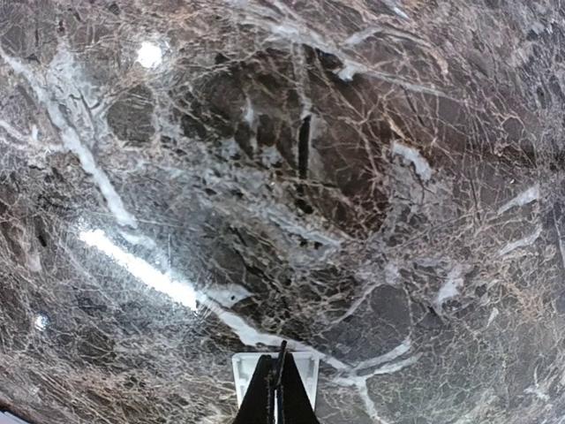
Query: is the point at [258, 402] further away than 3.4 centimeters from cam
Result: yes
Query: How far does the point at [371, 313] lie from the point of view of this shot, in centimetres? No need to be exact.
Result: 9
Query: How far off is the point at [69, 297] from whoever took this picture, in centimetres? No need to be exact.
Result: 9
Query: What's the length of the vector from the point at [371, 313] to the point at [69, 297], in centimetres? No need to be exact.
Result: 11
